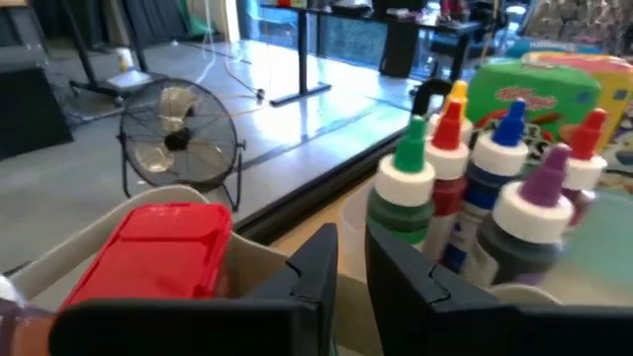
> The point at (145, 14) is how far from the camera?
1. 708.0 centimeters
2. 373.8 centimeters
2. 373.8 centimeters
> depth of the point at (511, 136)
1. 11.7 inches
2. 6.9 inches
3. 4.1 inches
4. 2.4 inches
2. 6.9 inches
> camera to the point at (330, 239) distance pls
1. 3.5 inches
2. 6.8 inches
1. 3.5 inches
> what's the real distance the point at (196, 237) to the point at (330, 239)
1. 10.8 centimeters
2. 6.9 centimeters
2. 6.9 centimeters
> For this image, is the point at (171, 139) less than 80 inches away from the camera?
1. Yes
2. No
1. Yes
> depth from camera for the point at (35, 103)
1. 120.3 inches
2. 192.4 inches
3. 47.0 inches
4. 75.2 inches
4. 75.2 inches
